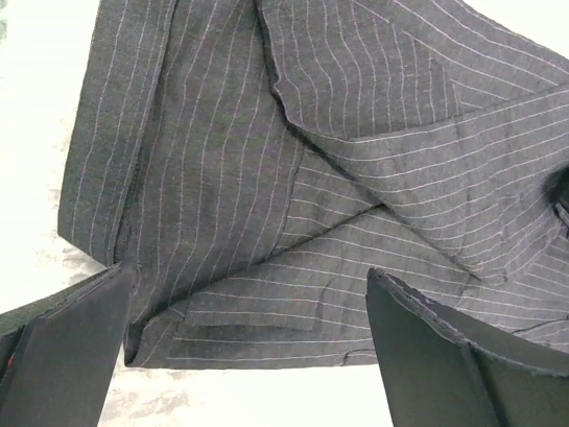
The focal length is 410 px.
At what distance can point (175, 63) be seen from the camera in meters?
0.217

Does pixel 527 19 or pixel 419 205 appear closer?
pixel 419 205

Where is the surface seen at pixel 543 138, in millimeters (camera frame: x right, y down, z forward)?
(230, -67, 374)

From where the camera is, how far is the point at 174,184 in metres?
0.227

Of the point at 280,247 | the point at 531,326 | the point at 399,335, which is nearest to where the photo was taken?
the point at 399,335

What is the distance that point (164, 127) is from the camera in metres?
0.222

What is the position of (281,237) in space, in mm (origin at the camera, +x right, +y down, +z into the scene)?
(-2, 16, 268)

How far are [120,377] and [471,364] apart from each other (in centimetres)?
23.8

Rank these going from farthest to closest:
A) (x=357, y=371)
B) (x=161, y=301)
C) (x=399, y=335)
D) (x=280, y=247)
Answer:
(x=357, y=371), (x=280, y=247), (x=161, y=301), (x=399, y=335)

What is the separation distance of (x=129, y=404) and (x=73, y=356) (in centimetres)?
18.7

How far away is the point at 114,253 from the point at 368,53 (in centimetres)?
19.4

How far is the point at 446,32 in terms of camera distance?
0.929 feet

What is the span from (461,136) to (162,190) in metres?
0.218

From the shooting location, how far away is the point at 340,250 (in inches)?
11.18

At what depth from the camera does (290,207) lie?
0.268 meters

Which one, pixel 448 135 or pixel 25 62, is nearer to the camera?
pixel 25 62

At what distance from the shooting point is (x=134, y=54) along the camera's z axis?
0.664 ft

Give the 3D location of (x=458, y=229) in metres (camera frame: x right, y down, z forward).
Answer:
(0.132, 0.012, 0.316)

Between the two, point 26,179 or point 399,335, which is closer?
point 399,335

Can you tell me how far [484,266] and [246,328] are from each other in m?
0.217

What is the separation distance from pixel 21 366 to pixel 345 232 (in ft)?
0.745

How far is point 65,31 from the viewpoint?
202 mm

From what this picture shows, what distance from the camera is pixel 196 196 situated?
9.24 inches
